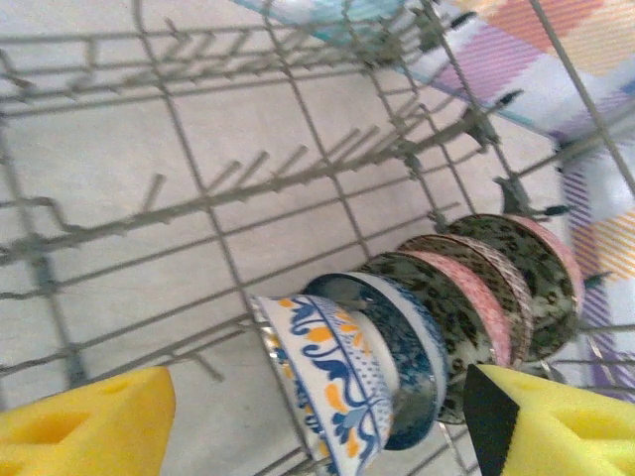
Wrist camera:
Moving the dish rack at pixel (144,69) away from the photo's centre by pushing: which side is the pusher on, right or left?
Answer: Right
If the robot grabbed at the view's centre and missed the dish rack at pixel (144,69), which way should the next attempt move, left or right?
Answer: Left
